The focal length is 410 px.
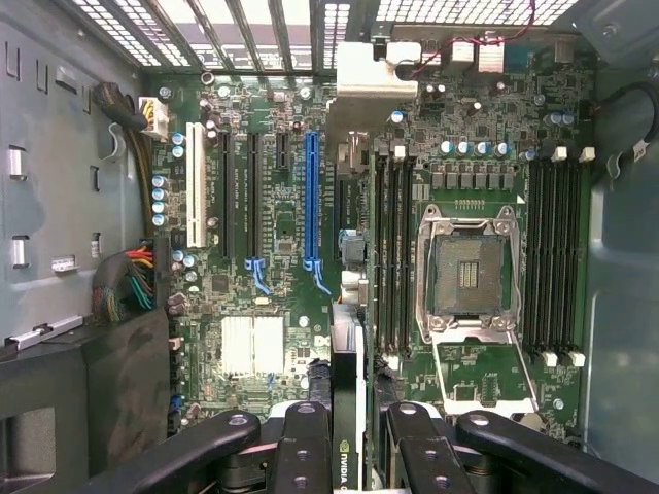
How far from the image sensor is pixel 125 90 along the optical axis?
0.264 meters

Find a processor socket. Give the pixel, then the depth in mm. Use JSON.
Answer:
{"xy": [470, 274], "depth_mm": 298}

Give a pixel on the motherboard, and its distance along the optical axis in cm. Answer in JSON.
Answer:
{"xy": [267, 205], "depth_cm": 29.4}

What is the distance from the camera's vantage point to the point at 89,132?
0.227 metres

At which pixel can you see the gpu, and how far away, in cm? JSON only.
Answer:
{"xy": [348, 406], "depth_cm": 13.0}

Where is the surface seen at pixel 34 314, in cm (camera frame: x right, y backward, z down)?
(-13.4, -18.3, 2.9)

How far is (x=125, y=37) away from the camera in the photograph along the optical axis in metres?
0.232

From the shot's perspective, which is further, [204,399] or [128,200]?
[204,399]

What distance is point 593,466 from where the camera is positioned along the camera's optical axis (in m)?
0.079

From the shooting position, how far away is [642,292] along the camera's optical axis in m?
0.254

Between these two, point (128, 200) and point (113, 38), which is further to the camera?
point (128, 200)

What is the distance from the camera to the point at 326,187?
0.293m

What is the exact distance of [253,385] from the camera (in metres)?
0.301

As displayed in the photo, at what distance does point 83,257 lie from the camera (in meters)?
0.223

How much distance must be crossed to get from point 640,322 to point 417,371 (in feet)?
0.482

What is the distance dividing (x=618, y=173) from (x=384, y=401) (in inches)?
10.18

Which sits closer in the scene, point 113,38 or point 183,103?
point 113,38

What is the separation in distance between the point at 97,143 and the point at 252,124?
0.334 feet

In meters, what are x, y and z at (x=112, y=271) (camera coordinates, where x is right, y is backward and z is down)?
(-0.124, -0.231, 0.011)

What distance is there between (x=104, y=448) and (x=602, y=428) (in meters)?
0.320
